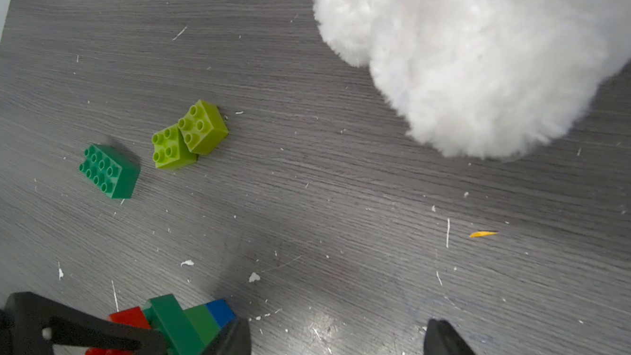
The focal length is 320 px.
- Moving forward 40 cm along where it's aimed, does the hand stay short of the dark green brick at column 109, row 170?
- no
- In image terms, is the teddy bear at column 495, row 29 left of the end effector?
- no
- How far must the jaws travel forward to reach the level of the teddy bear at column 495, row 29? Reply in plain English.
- Counting only the direction the gripper points, the teddy bear at column 495, row 29 is ahead of the jaw tips by 12 mm.
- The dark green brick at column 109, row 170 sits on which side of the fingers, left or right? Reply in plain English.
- Relative to the end effector, the dark green brick at column 109, row 170 falls on the left.
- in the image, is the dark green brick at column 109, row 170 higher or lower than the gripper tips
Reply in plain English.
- In the image, the dark green brick at column 109, row 170 appears higher than the gripper tips.
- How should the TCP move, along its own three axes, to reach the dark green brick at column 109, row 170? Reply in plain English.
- The TCP reaches the dark green brick at column 109, row 170 after a tool-frame translation of 238 mm left, 70 mm down and 216 mm forward.
